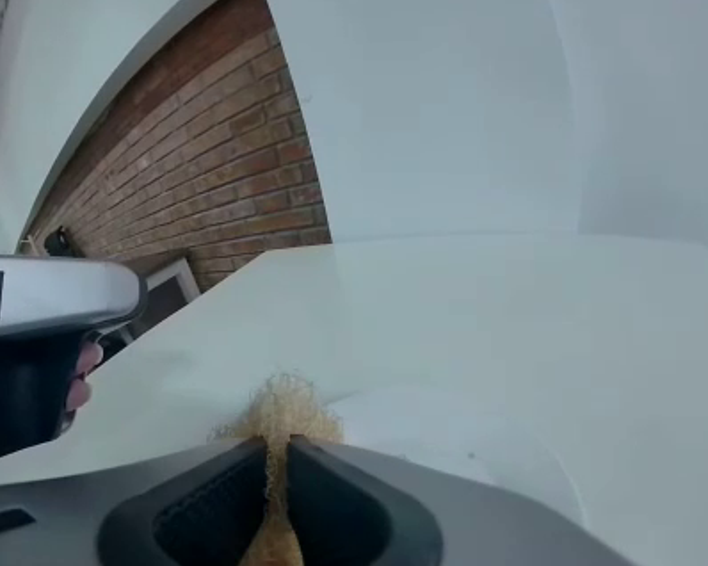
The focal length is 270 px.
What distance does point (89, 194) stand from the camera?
977 mm

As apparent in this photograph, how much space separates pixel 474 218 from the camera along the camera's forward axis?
1.366 ft

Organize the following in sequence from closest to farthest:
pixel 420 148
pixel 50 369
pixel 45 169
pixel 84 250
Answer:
pixel 50 369, pixel 420 148, pixel 45 169, pixel 84 250

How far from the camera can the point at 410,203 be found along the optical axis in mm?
437

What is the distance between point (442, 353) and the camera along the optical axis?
0.695 ft

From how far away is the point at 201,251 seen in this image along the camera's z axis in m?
0.901

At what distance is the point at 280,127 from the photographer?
2.033ft

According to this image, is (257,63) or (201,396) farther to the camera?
(257,63)

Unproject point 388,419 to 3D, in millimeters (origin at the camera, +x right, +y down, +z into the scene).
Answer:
(24, 81, 154)

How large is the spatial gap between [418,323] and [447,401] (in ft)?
0.317

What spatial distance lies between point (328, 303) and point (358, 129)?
0.947ft

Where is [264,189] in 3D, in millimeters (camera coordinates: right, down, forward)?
(-243, -270, 713)

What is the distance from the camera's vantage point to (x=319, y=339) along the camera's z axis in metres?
0.247

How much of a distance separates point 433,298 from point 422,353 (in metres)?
0.084

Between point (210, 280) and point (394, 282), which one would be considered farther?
point (210, 280)

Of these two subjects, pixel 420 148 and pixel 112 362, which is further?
pixel 420 148

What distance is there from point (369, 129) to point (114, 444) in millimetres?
505

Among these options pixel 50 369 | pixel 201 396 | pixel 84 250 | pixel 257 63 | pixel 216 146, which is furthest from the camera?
pixel 84 250

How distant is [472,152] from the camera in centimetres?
37.5

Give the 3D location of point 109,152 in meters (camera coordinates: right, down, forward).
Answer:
(-1.017, -0.615, 0.804)

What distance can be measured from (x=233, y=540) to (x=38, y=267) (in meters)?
0.123

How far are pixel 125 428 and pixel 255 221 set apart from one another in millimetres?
703

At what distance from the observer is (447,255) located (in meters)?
0.373
